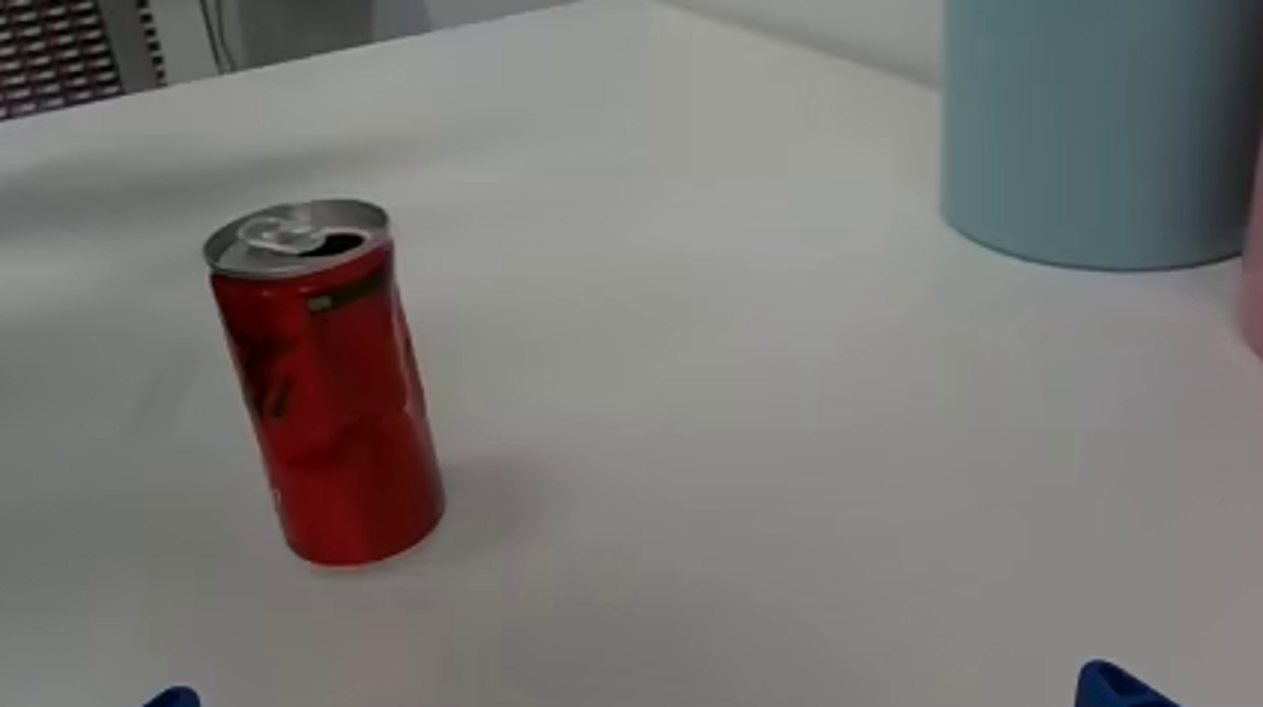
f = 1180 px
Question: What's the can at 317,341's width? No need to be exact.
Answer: 5 cm

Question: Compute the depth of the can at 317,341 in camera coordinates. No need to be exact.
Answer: 32 cm

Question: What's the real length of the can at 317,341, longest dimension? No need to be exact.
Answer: 11 cm

